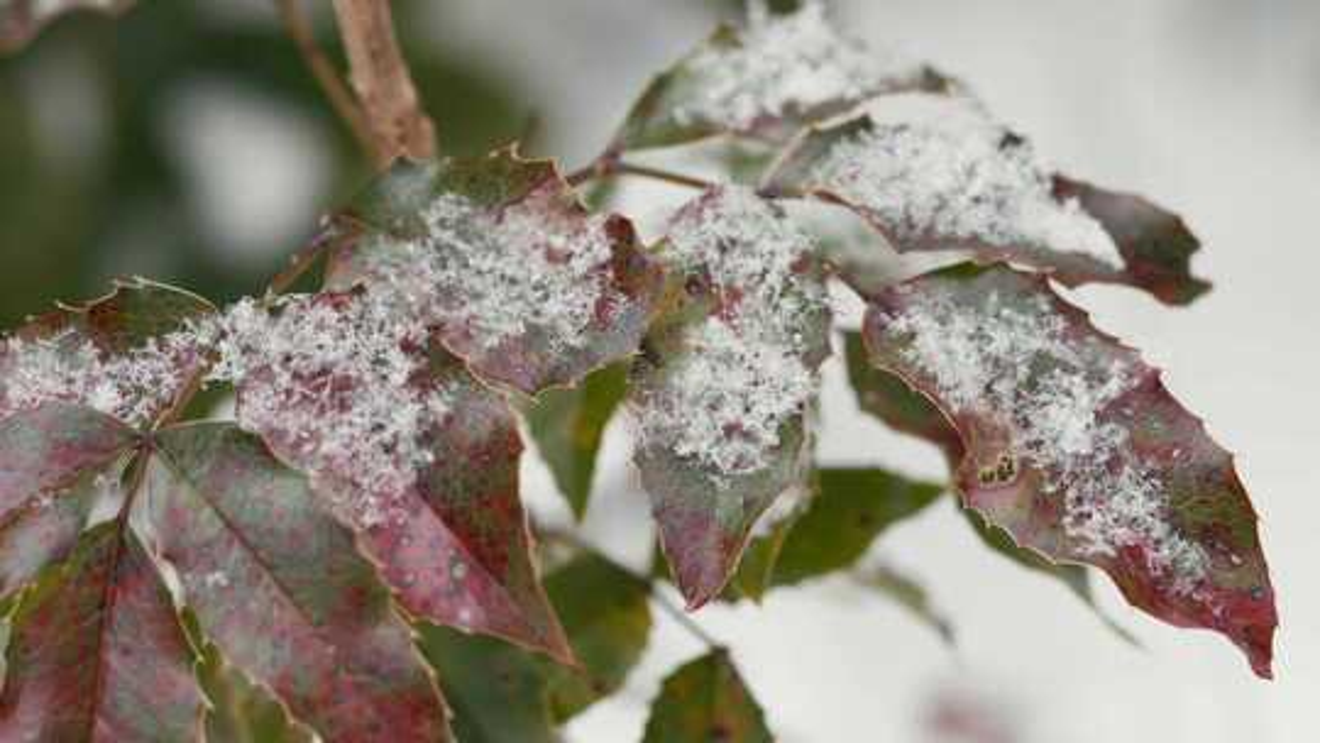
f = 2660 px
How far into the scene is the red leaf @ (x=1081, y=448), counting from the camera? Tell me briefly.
The range from the camera to the red leaf @ (x=1081, y=448) is 260mm.
